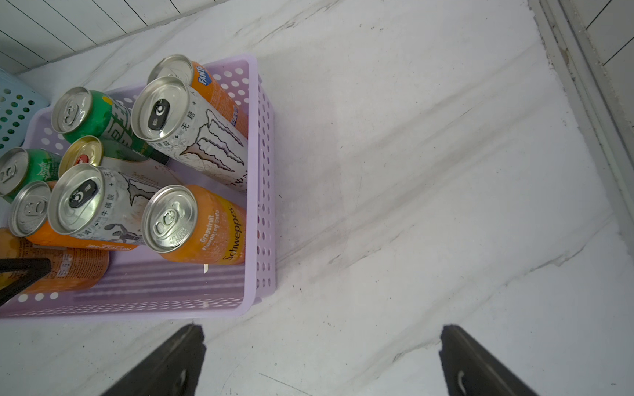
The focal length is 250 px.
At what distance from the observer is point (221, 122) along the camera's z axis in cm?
23.2

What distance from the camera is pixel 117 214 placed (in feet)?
0.67

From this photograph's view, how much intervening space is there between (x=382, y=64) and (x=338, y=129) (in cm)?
10.3

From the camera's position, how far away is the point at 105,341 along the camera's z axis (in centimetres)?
32.2

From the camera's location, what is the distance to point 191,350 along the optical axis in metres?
0.09

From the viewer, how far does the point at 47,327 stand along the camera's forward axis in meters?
0.35

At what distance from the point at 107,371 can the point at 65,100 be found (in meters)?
0.31

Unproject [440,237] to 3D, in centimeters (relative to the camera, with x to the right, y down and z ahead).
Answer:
(13.1, 3.9, 25.8)

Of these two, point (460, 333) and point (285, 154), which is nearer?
point (460, 333)

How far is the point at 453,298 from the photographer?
24.2 cm

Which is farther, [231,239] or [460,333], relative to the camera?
[231,239]

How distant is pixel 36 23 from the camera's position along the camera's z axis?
45.4cm

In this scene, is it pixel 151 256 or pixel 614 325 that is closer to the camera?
pixel 614 325

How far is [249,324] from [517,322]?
0.892 feet

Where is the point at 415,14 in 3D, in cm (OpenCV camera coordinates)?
(13.5, -23.5, 33.6)

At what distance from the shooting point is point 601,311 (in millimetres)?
213

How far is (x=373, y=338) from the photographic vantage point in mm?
251

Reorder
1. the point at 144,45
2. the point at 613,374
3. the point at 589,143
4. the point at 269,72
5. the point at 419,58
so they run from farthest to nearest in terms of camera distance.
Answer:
the point at 144,45
the point at 269,72
the point at 419,58
the point at 589,143
the point at 613,374

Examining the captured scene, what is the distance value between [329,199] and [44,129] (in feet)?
1.33

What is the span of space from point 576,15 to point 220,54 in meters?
0.49

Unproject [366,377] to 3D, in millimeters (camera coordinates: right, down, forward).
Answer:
(50, 166, 244)

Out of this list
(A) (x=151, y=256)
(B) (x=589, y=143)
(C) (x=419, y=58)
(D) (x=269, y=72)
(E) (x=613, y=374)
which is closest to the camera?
(E) (x=613, y=374)

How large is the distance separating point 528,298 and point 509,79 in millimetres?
226
